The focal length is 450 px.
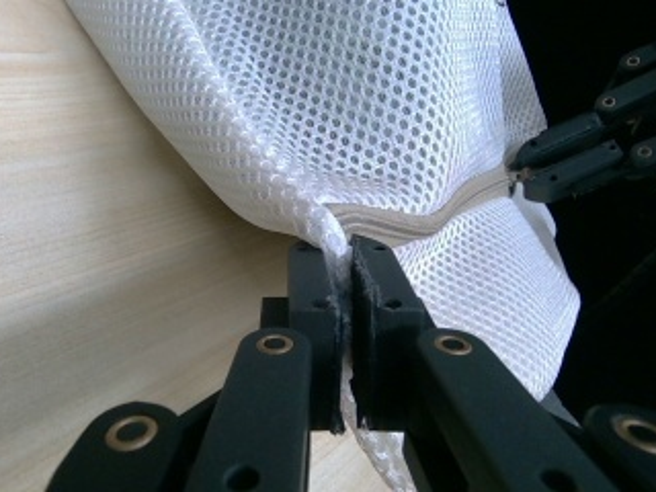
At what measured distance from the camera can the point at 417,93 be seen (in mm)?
160

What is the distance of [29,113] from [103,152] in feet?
0.084

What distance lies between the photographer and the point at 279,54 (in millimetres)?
160

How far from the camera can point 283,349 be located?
0.230 ft

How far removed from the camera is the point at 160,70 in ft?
0.459

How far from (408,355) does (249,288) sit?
0.351 feet

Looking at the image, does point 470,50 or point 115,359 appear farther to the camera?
point 470,50

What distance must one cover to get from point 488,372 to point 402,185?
10.1 cm

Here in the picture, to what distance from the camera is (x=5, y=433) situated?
106 mm

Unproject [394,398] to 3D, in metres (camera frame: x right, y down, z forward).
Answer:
(0.012, 0.028, 0.082)

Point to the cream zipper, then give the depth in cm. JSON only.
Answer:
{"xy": [417, 220], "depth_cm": 16.6}

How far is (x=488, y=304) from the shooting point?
0.625 ft

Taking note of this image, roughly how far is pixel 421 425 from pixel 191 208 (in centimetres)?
12.6

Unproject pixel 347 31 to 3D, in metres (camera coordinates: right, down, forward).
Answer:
(0.007, -0.076, 0.157)

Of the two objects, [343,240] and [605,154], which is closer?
[343,240]

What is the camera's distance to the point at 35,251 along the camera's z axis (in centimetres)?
12.8

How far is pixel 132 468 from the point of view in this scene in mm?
49
